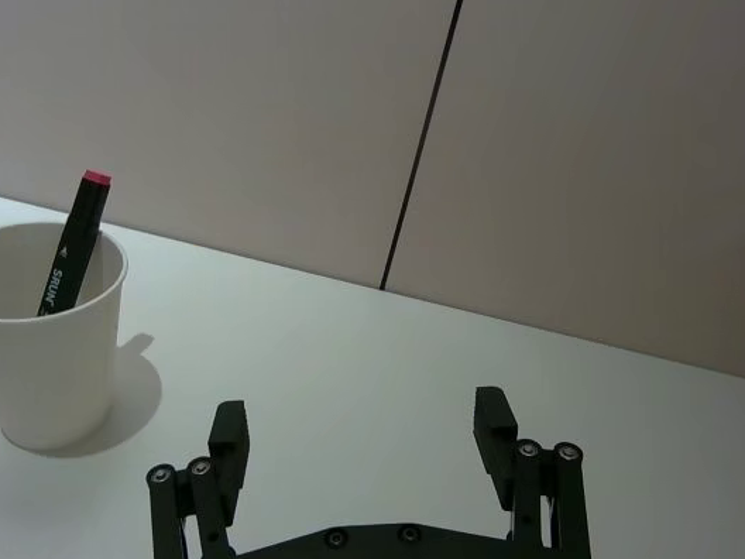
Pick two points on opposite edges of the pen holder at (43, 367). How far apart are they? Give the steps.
Real size ≈ 13.0 cm
Opposite edges: (6, 227), (102, 421)
Size in pixels = √((102 − 6)² + (421 − 227)²) = 216 px
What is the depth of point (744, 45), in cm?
36.8
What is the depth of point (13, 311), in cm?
32.3
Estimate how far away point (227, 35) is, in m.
0.421
